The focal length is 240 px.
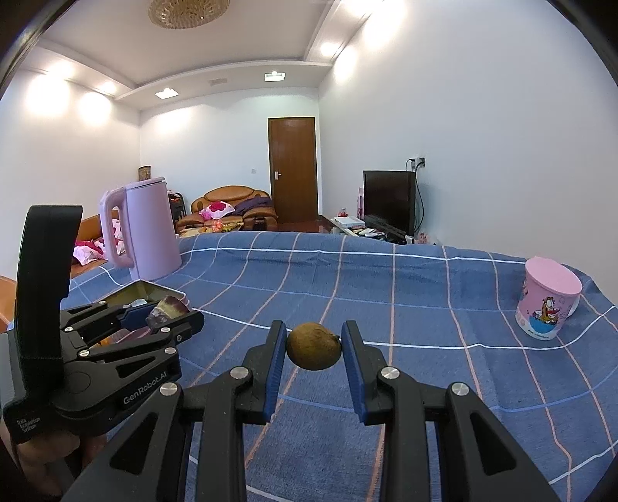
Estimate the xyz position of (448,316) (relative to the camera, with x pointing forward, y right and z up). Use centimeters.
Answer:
(28.1, 18.8, -6.9)

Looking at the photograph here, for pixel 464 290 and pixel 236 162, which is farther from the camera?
pixel 236 162

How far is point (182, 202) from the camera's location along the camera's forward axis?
3.71 metres

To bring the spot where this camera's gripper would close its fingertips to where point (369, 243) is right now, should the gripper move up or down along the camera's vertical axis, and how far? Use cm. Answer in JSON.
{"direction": "up", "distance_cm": 7.4}

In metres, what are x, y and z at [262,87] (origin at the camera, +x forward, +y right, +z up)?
(3.465, -0.914, 3.359)

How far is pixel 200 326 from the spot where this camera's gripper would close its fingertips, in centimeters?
10.3

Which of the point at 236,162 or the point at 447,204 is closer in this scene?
the point at 447,204

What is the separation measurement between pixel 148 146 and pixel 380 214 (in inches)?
173.04

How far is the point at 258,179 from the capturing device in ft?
13.38

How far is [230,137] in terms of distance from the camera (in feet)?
12.12

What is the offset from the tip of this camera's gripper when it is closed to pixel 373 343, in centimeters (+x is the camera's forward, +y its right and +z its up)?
(12.0, 6.8, -5.0)

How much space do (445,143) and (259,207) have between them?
2.87m

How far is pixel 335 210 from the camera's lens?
3.66 metres

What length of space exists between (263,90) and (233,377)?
15.988 ft

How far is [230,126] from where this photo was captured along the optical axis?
11.895 feet

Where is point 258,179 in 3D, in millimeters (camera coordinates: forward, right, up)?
(4086, -963, 1577)

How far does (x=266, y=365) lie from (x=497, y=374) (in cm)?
23.5

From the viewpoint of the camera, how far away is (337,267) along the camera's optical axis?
38.8 centimetres

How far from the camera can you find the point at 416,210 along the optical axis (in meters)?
1.58

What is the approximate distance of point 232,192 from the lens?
373.2cm

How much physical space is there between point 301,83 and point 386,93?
2.73m

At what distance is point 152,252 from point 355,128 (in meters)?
2.73

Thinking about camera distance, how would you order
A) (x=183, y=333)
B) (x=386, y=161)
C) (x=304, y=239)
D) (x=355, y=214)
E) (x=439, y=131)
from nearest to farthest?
(x=183, y=333) → (x=304, y=239) → (x=439, y=131) → (x=386, y=161) → (x=355, y=214)

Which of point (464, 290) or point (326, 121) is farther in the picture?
point (326, 121)

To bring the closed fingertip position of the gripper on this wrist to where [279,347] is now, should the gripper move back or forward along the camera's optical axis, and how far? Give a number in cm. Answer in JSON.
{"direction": "back", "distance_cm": 3.1}

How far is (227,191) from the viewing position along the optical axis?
3722 mm

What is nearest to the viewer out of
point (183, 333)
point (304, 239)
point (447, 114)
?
point (183, 333)
